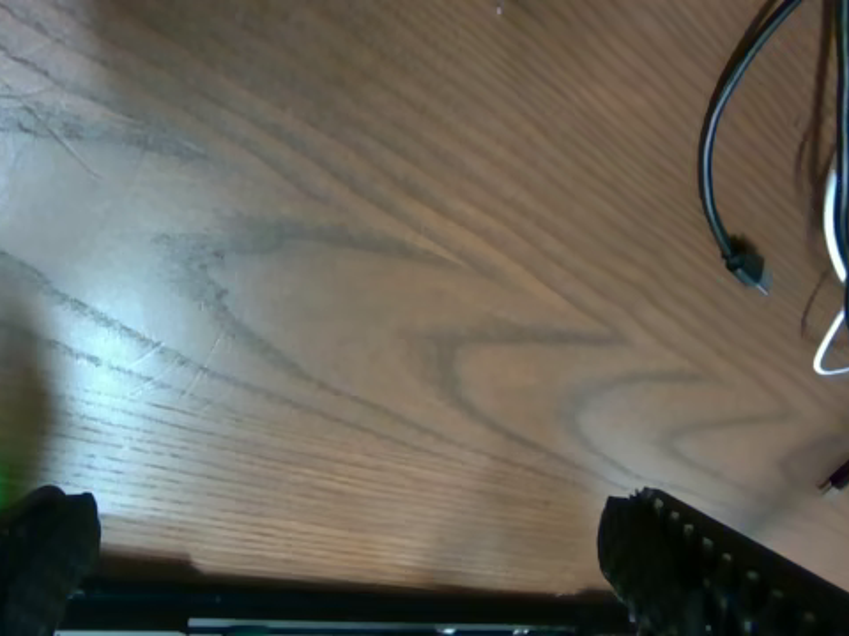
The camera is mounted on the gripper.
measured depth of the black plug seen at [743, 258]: 11in.
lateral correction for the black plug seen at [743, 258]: Right.
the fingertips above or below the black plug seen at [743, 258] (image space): Below.
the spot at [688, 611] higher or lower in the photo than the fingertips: Lower.
